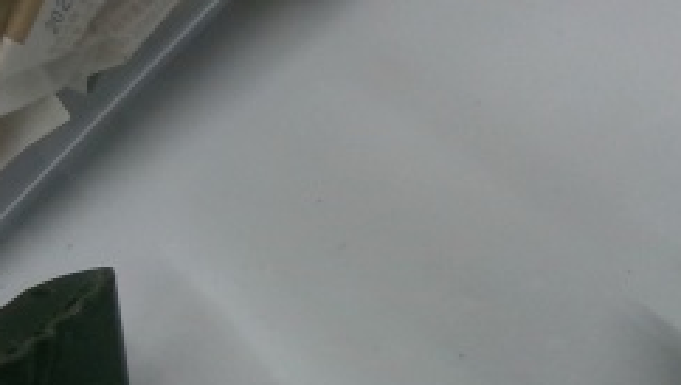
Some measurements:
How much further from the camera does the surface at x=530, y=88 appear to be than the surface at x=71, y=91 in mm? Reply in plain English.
I'd say 25 millimetres.
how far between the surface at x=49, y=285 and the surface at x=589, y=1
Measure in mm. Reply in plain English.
They're about 124 millimetres apart.
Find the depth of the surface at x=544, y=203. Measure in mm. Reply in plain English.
Depth: 112 millimetres.
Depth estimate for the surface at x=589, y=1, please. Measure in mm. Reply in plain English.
Close to 140 millimetres.
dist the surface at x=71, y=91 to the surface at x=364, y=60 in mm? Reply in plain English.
Roughly 58 millimetres.
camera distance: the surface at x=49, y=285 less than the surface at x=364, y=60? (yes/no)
Yes
